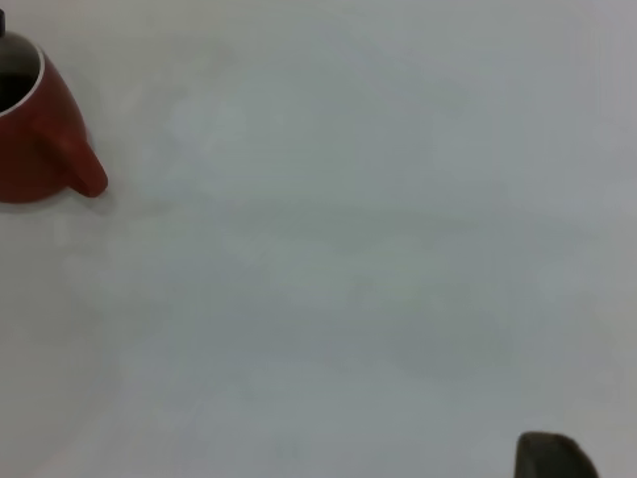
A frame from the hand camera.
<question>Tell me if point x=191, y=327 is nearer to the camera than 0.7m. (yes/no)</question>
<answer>yes</answer>
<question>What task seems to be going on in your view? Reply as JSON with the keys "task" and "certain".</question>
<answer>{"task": "possibly reaching for or moving a mug on a table", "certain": false}</answer>
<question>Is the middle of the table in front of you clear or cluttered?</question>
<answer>Clear</answer>
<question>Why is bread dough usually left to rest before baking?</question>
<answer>So the yeast can make it rise</answer>
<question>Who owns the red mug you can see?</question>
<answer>I can't tell who owns the mug from a photo.</answer>
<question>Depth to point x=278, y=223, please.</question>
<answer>approx. 0.568m</answer>
